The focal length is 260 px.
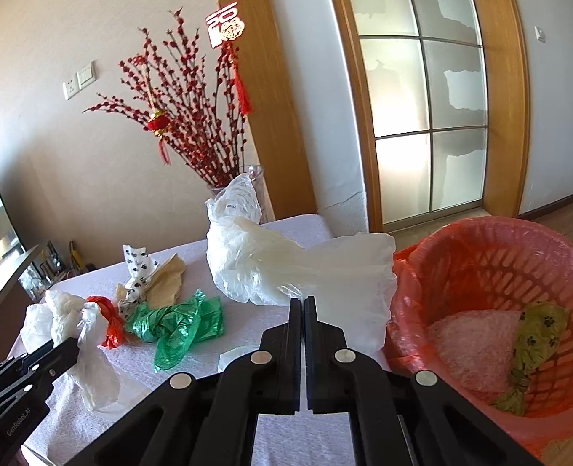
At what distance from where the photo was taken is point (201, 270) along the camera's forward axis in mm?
356

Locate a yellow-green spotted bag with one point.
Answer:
(535,346)

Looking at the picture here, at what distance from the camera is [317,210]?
99.9 cm

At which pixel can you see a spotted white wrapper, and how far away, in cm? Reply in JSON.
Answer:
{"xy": [137, 261], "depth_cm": 35.6}

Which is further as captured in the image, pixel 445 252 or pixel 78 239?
pixel 78 239

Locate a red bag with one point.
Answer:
(110, 329)

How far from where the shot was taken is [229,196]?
17.1cm

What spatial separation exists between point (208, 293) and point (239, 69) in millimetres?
710

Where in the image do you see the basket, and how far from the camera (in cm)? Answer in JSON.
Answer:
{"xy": [514, 228], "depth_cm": 24.9}

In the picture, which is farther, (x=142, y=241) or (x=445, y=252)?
(x=142, y=241)

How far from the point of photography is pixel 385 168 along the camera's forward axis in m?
1.242

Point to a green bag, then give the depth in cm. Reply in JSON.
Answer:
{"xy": [177, 325], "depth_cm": 25.0}

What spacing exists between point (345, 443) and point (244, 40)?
0.927m

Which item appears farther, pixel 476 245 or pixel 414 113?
pixel 414 113

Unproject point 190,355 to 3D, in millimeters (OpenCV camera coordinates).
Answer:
(-100, 123, 232)

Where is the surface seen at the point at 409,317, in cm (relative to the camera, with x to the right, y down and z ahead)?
(10.4, 7.2, 19.6)

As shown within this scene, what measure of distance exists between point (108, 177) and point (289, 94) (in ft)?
2.463

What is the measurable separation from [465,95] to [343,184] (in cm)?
96.6

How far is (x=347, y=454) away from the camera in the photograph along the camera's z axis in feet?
0.408

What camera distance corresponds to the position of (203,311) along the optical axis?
10.22 inches

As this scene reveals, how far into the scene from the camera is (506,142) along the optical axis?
3.279 feet

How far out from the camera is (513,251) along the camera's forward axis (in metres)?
0.260
